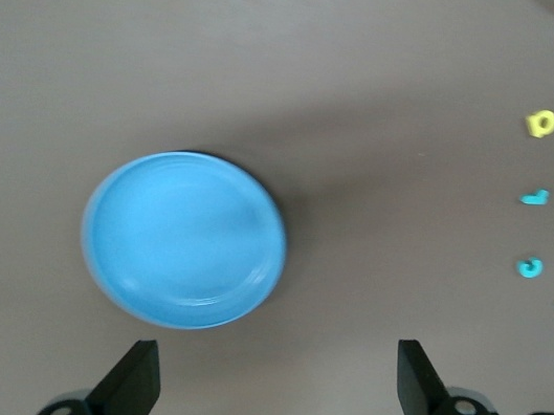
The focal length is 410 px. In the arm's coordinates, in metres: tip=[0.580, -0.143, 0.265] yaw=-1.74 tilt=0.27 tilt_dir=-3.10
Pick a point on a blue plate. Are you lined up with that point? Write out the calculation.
Blue plate: pixel (182, 241)
Going straight down, the gripper lands at: (278, 165)
Error right in the picture ≈ -0.105 m
Error up in the picture ≈ -0.078 m
Picture right, in the arm's axes = (cos(yaw), sin(yaw)) = (cos(-1.74), sin(-1.74)) = (-0.168, -0.986)
Picture up, in the arm's axes = (-sin(yaw), cos(yaw)) = (0.986, -0.168)
Move = error right × picture right + error up × picture up = -0.105 × (-0.168, -0.986) + (-0.078) × (0.986, -0.168) = (-0.059, 0.117) m
Goal = tip + move = (0.580, -0.143) + (-0.059, 0.117) = (0.521, -0.026) m
Distance to move = √((-0.059)² + 0.117²) = 0.131 m
Lined up (within 0.02 m)? 0.131 ≥ 0.02, so no
